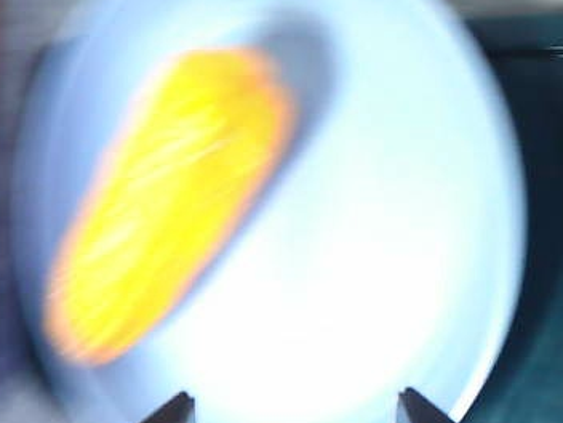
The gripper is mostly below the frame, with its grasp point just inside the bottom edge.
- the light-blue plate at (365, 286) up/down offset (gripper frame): Down 3 cm
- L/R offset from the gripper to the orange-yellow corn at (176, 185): Left 4 cm
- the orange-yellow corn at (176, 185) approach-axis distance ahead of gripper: 11 cm
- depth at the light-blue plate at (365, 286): 23 cm
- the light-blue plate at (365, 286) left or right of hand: Right
